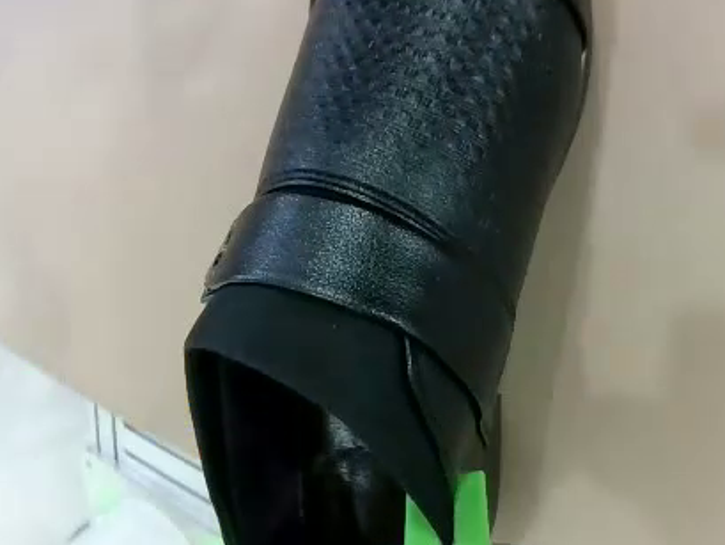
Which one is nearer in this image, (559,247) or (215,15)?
(559,247)

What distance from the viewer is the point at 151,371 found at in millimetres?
319

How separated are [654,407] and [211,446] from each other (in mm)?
137

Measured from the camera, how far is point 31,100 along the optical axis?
0.348 meters

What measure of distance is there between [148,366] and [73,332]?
7.2 centimetres

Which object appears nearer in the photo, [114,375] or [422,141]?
[422,141]

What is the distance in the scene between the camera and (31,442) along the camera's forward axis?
151.8 cm

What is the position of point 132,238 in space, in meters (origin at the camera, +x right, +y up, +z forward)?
(-0.116, 0.018, 0.309)

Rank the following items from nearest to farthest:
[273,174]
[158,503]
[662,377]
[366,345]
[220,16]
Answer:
[366,345] < [273,174] < [662,377] < [220,16] < [158,503]

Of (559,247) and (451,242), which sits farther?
(559,247)

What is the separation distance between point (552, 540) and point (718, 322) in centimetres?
10.2

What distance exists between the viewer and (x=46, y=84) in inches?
13.22

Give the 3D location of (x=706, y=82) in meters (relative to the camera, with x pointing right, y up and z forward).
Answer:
(0.099, 0.058, 0.165)

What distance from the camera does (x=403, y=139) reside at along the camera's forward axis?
0.124 metres

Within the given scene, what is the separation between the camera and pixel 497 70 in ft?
0.425

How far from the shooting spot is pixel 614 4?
0.575 ft

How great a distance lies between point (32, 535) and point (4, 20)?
161.4 centimetres

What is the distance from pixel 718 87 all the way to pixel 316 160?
12.2 centimetres

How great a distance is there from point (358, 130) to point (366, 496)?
81 millimetres

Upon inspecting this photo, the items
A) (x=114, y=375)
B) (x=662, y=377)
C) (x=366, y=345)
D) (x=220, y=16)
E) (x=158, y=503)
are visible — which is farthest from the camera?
(x=158, y=503)

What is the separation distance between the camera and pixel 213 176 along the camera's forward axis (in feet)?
0.894

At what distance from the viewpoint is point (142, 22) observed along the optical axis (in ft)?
0.933

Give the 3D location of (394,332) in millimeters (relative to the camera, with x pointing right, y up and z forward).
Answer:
(6, -11, 115)
